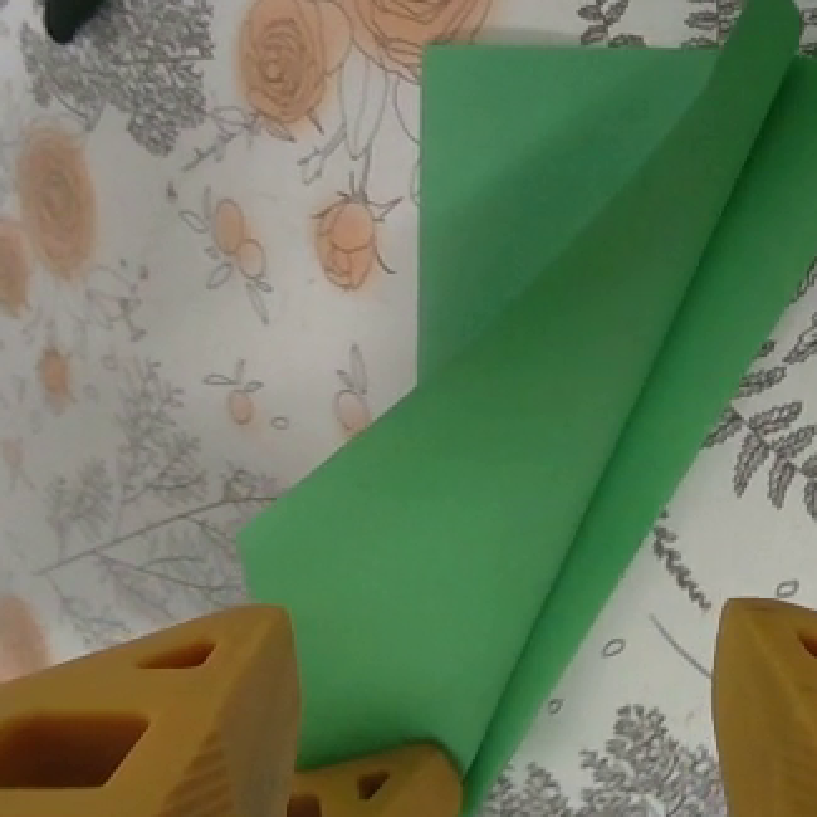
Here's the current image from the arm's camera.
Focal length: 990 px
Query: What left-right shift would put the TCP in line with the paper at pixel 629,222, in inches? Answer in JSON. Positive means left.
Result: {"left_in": -0.7}
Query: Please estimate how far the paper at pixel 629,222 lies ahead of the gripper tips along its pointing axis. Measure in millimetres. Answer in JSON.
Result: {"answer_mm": 55}
